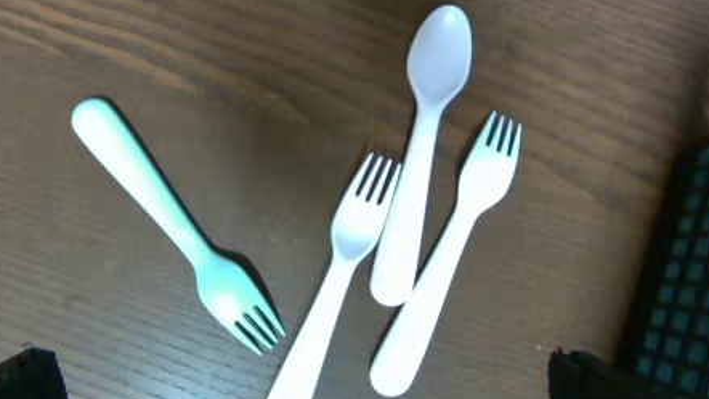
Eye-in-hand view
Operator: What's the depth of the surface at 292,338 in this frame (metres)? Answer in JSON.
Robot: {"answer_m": 0.266}
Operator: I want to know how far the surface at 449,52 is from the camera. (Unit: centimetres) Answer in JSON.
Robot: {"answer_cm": 27.7}
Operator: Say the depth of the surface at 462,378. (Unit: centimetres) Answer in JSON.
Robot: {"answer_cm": 27.8}
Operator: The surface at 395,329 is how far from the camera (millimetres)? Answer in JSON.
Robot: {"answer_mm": 271}
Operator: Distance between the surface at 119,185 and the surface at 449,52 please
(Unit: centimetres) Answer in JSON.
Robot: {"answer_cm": 18.5}
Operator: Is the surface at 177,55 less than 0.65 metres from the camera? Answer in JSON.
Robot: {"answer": true}
